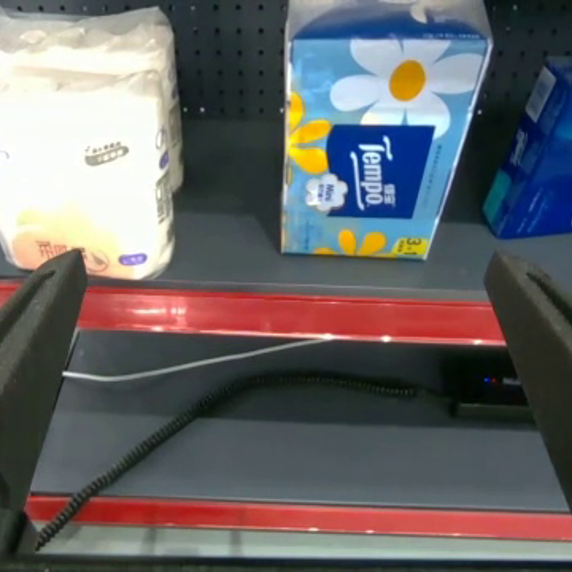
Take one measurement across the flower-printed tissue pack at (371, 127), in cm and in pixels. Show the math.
Actual span ≈ 13.1 cm
Edge pixels: (286, 126), (465, 130)
Apparent span = √((465 - 286)² + (130 - 126)²) = 179 px
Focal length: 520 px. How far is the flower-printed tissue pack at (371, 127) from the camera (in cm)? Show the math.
Depth = focal length × actual span / apparent span = 520 × 13.1 / 179 = 38.1 cm
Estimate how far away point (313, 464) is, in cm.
76.5
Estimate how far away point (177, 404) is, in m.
0.84
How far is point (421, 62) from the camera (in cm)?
35.1
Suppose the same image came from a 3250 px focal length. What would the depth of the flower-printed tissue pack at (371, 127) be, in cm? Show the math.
Depth = focal length × actual span / apparent span = 3250 × 13.1 / 179 = 237.8 cm
